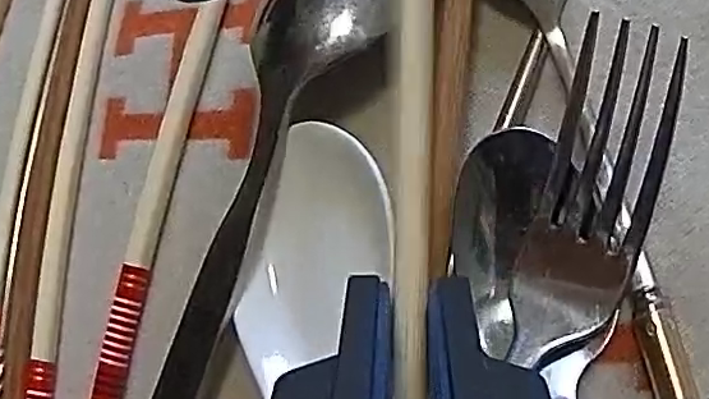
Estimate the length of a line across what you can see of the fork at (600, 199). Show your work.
Physical size ~ 2.0 cm
Opposite edges: (544, 181), (651, 215)
Size in the image = sqrt((651 - 544)**2 + (215 - 181)**2) = 112 px
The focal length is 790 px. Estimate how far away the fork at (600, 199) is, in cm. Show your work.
Distance from the camera = focal length * physical size / size in the image = 790 * 2.0 / 112 = 14.1 cm
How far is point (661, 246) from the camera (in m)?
0.134
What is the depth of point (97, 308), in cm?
17.2
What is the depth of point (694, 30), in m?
0.147
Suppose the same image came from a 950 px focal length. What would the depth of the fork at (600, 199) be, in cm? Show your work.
Distance from the camera = focal length * physical size / size in the image = 950 * 2.0 / 112 = 17.0 cm
